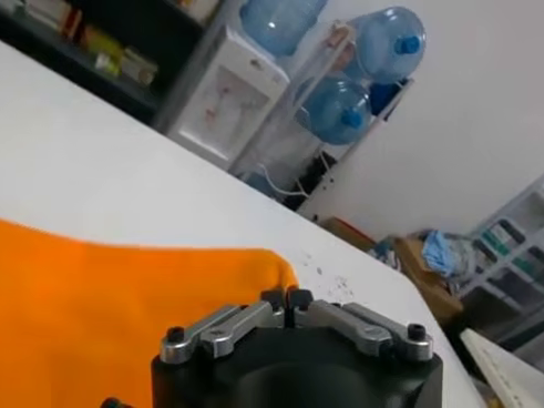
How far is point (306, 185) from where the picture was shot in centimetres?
193.2

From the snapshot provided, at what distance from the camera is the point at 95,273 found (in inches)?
12.15

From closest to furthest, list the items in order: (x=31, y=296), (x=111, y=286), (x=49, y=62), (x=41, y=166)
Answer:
(x=31, y=296), (x=111, y=286), (x=41, y=166), (x=49, y=62)

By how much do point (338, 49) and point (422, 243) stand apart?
4.876 ft

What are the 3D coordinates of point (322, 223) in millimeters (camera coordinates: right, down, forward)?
(317, 122, 2290)

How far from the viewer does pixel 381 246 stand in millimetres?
2171

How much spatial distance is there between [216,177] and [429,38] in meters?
1.650

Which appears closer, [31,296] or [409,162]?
[31,296]

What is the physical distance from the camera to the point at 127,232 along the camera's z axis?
0.373 metres

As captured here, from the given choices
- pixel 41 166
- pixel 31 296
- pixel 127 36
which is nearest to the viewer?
pixel 31 296

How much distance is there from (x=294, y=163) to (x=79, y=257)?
1.786 m

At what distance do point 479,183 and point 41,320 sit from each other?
8.228 ft

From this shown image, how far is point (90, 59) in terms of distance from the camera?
1414 millimetres

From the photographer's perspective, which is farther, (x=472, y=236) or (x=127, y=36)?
(x=472, y=236)

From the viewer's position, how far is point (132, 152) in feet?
1.594

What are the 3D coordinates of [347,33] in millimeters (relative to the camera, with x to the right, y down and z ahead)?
(295, -667, 1434)

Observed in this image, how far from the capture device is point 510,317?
252.2 centimetres

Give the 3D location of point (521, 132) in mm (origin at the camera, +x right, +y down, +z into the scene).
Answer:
(1443, -413, 2117)

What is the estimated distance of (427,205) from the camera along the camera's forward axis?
91.73 inches

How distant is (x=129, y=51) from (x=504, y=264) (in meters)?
2.417

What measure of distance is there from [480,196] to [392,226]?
57.9 cm

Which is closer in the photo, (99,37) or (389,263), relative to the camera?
(99,37)

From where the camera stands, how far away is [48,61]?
1.397 meters
